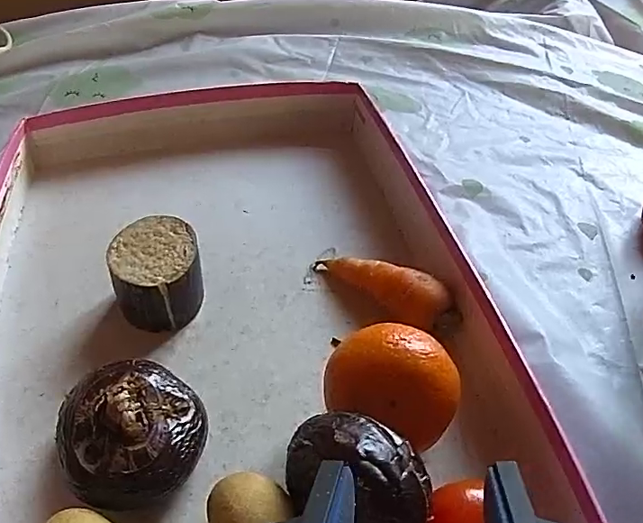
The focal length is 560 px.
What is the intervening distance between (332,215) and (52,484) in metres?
0.164

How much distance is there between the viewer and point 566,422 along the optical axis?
180mm

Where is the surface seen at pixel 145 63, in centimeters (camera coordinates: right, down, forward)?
(-13.0, -14.3, 36.8)

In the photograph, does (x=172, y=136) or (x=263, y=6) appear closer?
(x=172, y=136)

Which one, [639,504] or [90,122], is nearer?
[639,504]

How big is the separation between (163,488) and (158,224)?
9.8 centimetres

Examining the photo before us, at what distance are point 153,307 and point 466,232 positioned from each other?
14.7cm

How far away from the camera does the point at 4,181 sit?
232mm

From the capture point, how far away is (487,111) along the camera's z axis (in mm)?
346

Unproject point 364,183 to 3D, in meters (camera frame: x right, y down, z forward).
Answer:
(0.021, -0.039, 0.274)

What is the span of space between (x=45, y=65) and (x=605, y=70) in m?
0.466

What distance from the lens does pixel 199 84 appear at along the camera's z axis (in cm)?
34.9

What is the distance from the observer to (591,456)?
0.556 feet

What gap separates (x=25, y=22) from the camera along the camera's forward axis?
18.06 inches

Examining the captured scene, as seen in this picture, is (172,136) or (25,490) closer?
(25,490)

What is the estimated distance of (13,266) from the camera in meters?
0.225

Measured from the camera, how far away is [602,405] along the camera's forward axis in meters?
0.186
